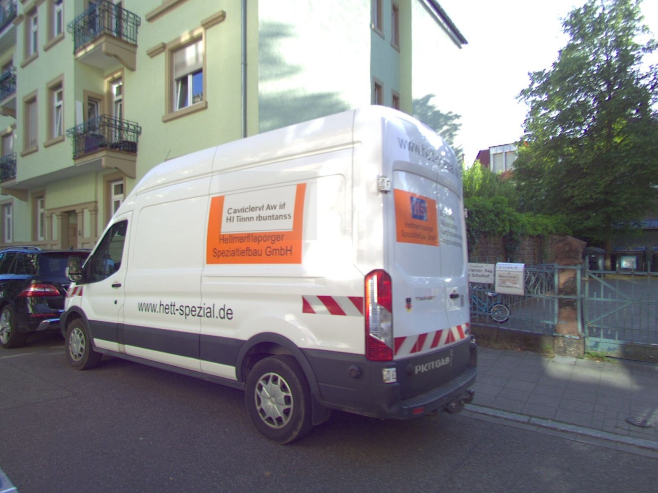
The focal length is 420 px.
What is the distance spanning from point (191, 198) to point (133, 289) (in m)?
1.34

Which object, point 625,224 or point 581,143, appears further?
point 581,143

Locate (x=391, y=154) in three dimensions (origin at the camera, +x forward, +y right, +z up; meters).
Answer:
(3.16, 0.46, 0.67)

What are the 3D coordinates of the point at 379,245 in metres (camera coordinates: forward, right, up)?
(3.01, 0.35, 0.01)

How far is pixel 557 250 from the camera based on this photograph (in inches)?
239

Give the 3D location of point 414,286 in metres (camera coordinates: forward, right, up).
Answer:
(3.17, 0.63, -0.29)

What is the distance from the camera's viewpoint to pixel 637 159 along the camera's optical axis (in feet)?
60.4

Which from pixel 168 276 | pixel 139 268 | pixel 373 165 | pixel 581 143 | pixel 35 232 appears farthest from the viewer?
pixel 581 143

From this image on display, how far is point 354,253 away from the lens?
3093 millimetres

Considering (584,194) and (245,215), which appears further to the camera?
(584,194)

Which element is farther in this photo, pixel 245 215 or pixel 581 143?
pixel 581 143

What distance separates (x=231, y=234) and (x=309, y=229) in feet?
2.94

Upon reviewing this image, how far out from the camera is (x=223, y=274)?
3872 mm

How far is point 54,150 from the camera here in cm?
1392

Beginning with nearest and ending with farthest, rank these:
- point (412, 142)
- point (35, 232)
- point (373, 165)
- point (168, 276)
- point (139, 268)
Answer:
point (373, 165) < point (412, 142) < point (168, 276) < point (139, 268) < point (35, 232)

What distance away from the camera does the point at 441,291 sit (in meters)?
3.52

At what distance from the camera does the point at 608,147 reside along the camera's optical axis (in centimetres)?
2049

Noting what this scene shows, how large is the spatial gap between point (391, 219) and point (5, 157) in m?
23.9

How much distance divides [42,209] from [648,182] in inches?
1124

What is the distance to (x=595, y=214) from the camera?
66.5 feet

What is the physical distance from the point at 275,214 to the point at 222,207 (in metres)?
0.69

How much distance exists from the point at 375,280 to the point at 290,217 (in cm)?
93

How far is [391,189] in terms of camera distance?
3.10 m
